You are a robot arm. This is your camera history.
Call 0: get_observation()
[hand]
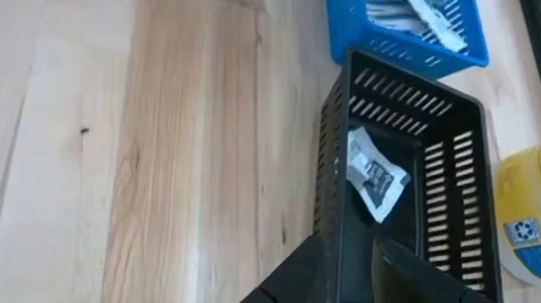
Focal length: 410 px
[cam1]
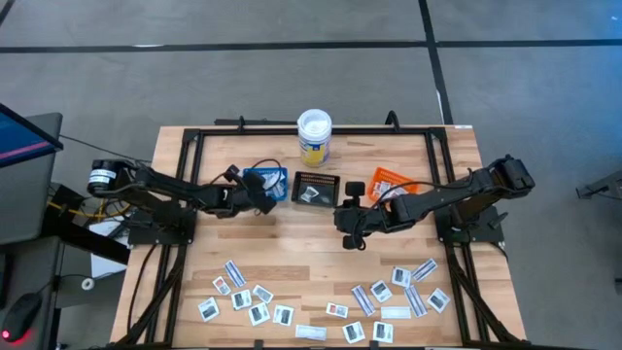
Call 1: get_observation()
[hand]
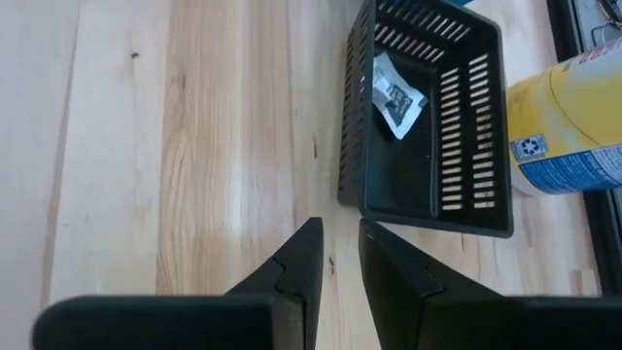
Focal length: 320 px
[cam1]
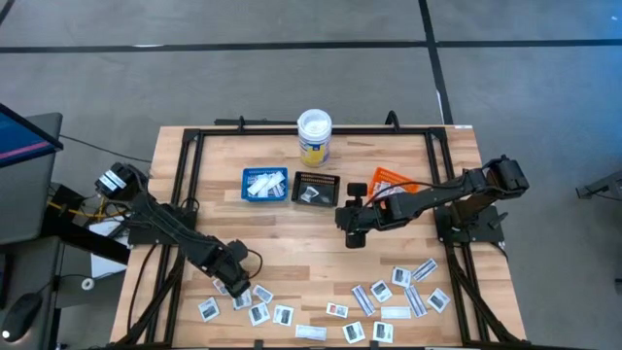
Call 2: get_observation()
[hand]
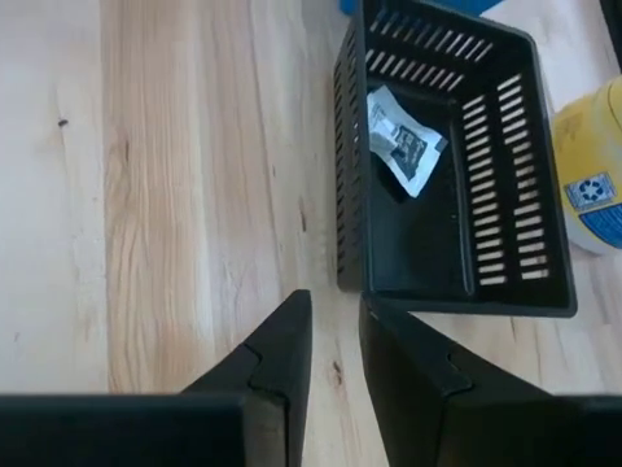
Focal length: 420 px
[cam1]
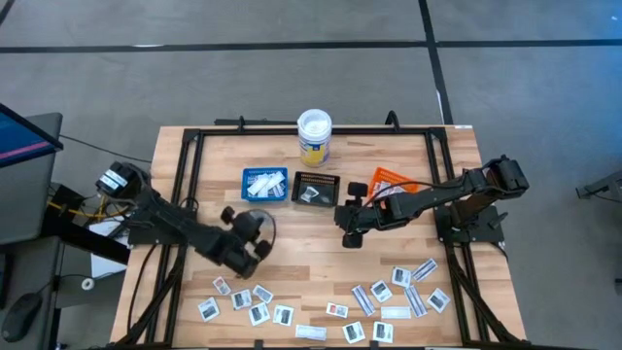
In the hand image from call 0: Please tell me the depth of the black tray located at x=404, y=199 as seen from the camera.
29.2 centimetres
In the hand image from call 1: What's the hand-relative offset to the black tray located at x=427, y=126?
right 8.2 centimetres, up 0.4 centimetres and forward 15.5 centimetres
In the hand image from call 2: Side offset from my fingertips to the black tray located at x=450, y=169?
right 8.3 centimetres
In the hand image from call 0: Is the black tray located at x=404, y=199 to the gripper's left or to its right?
right
